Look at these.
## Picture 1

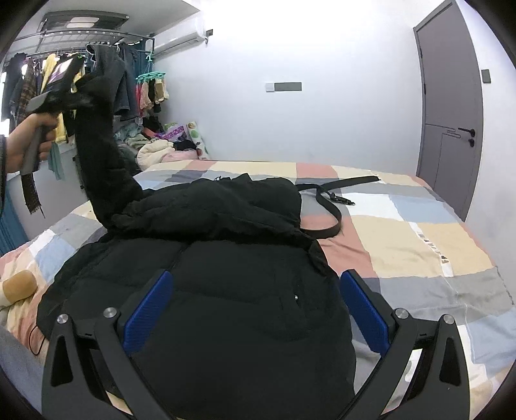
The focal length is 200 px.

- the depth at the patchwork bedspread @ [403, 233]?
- 16.4 inches
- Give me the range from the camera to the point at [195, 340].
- 7.1 inches
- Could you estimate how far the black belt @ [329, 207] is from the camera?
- 21.9 inches
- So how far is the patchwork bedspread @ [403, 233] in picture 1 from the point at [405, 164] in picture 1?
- 63.2 inches
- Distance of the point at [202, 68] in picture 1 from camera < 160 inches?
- yes
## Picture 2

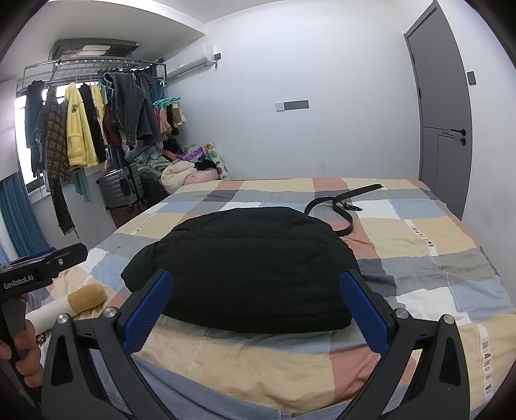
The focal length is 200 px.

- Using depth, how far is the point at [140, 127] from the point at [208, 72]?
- 42.0 inches
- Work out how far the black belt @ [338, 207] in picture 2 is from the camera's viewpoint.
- 29.6 inches
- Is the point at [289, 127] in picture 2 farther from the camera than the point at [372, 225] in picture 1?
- yes
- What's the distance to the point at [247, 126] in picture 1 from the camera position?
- 73.0 inches
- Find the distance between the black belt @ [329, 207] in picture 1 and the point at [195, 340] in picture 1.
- 19.5 inches
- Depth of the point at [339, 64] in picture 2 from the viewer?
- 56.0 inches
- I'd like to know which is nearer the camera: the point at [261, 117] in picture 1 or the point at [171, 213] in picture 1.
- the point at [171, 213] in picture 1
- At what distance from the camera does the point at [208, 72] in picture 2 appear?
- 73.9 inches
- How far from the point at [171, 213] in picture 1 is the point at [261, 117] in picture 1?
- 66.0 inches
